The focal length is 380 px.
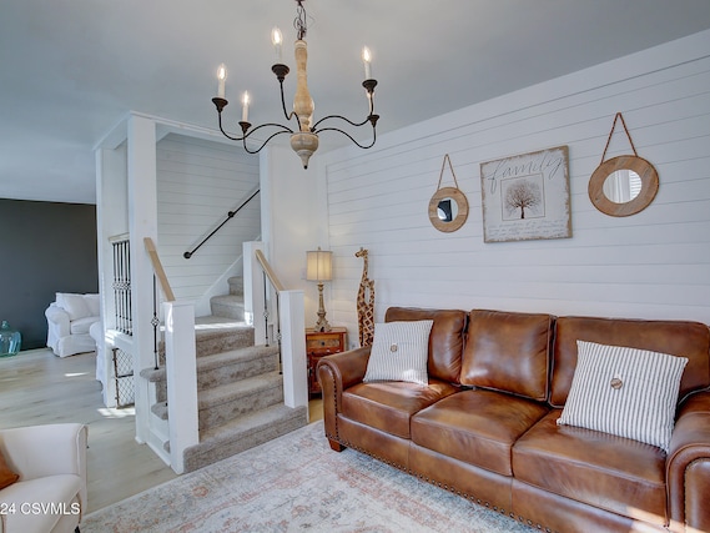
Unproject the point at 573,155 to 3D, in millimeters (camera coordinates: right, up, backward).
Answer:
(1515, 769, -2583)

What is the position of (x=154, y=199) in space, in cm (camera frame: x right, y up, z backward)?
(-164, 55, -320)

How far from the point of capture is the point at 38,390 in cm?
459

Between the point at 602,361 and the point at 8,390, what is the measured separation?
608 centimetres

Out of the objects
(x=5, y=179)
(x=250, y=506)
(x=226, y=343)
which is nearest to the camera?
(x=250, y=506)

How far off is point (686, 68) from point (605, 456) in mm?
2226

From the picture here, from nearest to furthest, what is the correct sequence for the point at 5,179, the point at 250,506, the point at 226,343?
the point at 250,506
the point at 226,343
the point at 5,179

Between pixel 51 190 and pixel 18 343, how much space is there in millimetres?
2627

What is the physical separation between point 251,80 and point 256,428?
8.26ft

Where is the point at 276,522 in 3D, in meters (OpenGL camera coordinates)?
(-0.42, -1.37, -2.06)

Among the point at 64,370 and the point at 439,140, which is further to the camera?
the point at 64,370

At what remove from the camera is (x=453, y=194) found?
3.24 metres

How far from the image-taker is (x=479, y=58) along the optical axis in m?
2.37

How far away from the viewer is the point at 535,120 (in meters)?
2.76

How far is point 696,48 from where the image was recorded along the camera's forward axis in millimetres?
2117

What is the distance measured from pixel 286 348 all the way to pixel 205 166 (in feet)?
9.09

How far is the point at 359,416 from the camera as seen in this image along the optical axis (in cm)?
257

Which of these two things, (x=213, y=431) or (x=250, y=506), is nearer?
(x=250, y=506)

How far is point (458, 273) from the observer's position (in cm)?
324

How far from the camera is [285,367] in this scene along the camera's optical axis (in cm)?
328

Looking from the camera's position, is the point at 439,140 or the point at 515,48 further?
the point at 439,140

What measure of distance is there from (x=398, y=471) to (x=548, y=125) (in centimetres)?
262

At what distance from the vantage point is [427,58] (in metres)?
2.36
